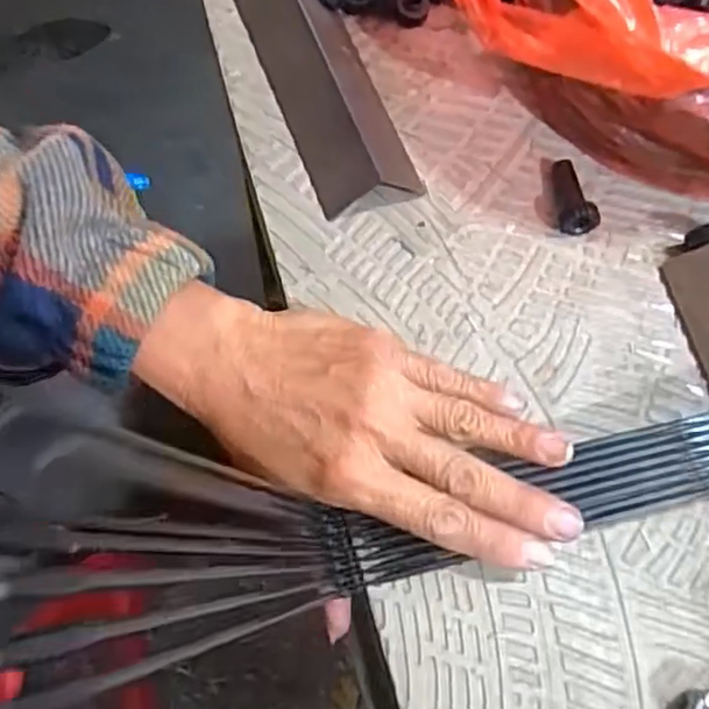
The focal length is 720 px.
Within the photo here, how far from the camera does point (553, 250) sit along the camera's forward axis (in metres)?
0.344

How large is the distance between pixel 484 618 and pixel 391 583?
0.126 ft

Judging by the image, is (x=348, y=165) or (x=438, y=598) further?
(x=348, y=165)

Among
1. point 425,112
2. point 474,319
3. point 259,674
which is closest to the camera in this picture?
point 474,319

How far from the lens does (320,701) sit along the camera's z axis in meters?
1.000

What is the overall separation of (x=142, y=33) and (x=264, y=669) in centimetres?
121.4

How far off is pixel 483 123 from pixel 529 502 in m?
0.196

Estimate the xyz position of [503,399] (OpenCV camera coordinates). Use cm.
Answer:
(6.1, 1.8, 30.0)

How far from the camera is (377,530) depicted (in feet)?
0.967

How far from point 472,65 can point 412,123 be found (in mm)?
53

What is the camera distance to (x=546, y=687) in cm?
28.4

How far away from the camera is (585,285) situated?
0.339m

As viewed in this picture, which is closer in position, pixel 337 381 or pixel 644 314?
pixel 337 381

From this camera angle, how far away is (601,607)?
0.294m

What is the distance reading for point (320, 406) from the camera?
28.0 centimetres

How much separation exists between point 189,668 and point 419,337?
85.3 centimetres

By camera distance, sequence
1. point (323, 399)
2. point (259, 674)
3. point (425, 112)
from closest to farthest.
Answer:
point (323, 399) → point (425, 112) → point (259, 674)

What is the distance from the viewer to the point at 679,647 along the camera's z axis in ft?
0.958

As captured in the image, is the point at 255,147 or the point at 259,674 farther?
the point at 259,674

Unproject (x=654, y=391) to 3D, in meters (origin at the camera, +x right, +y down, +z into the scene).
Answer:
(0.135, 0.016, 0.326)

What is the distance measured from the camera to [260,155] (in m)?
0.350

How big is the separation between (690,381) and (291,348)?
0.593 ft

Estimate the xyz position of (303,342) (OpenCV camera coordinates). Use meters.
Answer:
(-0.021, -0.005, 0.299)
